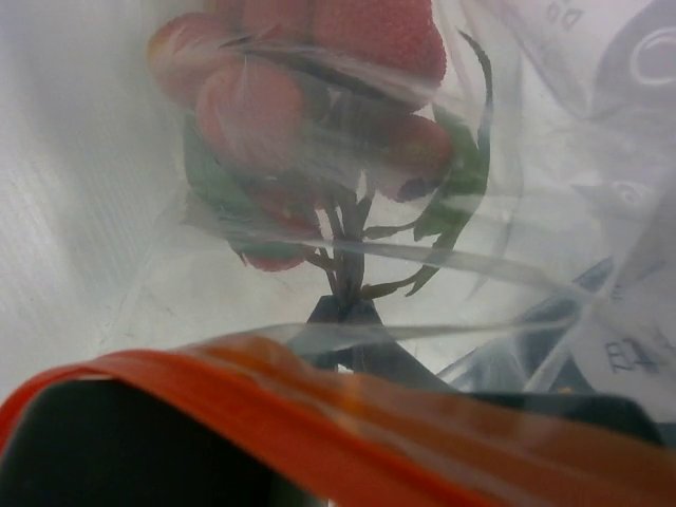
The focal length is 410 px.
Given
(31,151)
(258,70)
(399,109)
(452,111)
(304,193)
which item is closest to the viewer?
(31,151)

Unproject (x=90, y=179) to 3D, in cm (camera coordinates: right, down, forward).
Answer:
(-10.7, -3.2, 17.2)

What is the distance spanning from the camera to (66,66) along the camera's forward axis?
0.528 feet

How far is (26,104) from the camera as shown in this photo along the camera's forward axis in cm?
15.7

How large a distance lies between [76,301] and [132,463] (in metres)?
0.18

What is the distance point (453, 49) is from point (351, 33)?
7.6cm

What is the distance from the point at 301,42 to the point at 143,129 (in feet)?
0.29

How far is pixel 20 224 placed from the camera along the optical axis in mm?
163

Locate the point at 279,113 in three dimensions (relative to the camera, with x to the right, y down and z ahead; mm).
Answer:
(-32, -71, 208)

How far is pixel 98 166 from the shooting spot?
173 millimetres

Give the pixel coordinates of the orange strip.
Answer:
(317, 423)

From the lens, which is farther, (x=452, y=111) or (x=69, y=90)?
(x=452, y=111)

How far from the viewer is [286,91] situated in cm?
20.8

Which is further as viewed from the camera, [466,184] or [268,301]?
[466,184]

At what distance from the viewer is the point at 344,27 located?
214mm

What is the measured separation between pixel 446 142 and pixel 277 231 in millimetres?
129

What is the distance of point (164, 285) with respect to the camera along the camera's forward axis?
0.651ft

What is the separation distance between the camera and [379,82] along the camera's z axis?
0.766 ft
